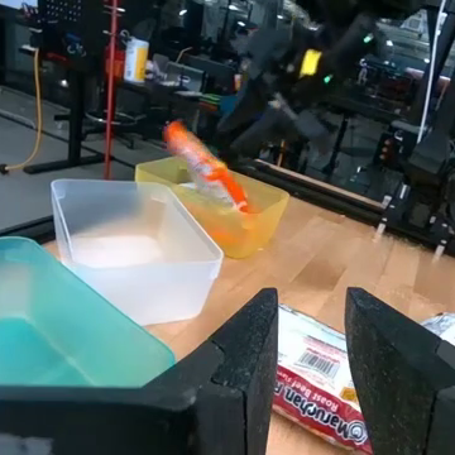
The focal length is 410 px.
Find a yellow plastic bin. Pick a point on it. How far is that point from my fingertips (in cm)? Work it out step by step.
Where the fingertips would meet: pixel (309, 303), depth: about 11.0 cm
Yellow plastic bin: pixel (240, 231), depth: about 51.3 cm
Forward = object depth - fingertip depth = 51.3 - 11.0 = 40.3 cm
Right of the fingertips: about -4.9 cm
Down from the fingertips: about -1.9 cm
Total distance = sqrt(forward^2 + right^2 + down^2) = sqrt(40.3^2 + (-4.9)^2 + (-1.9)^2) = 40.6 cm
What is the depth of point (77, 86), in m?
2.73
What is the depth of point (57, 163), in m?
2.75
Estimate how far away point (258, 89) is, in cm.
46.5
